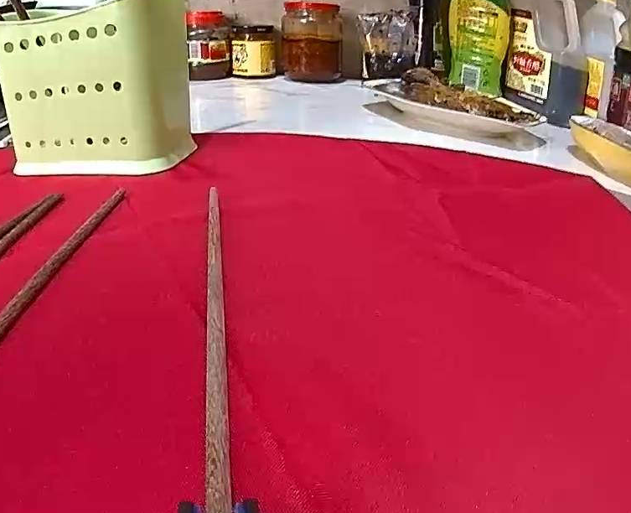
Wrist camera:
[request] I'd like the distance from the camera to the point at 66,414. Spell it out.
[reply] fifteen centimetres
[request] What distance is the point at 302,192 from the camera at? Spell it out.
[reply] thirty-three centimetres
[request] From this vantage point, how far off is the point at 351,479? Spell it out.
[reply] fourteen centimetres
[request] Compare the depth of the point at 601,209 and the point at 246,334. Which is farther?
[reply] the point at 601,209
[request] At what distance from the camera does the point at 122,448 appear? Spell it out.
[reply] fourteen centimetres
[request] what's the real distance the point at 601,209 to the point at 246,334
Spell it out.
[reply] thirty-three centimetres
